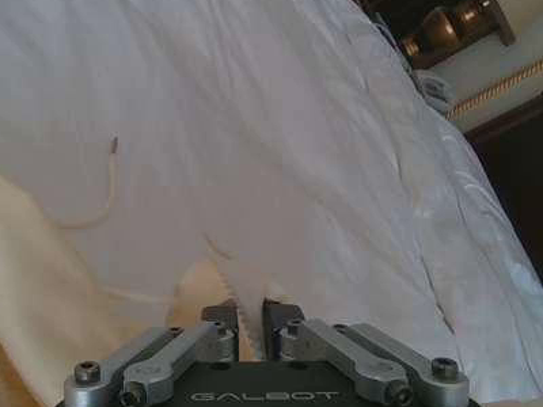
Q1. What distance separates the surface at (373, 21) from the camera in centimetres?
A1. The surface at (373, 21) appears at a camera distance of 240.8 cm.

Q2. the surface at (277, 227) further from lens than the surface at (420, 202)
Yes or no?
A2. no

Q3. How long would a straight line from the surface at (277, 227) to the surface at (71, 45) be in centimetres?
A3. Measured in 3D, the distance from the surface at (277, 227) to the surface at (71, 45) is 23.8 cm.

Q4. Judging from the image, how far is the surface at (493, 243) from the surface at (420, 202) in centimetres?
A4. The distance from the surface at (493, 243) to the surface at (420, 202) is 30.4 cm.

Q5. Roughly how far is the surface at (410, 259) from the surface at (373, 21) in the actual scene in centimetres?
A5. The 3D distance between the surface at (410, 259) and the surface at (373, 21) comes to 183.0 cm.

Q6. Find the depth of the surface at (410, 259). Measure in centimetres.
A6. The camera depth at the surface at (410, 259) is 83.2 cm.

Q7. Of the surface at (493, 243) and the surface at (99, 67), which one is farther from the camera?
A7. Between the surface at (99, 67) and the surface at (493, 243), the one lying at greater depth is the surface at (493, 243).

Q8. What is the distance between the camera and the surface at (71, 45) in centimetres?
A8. From where the picture was taken, the surface at (71, 45) is about 33.2 cm away.

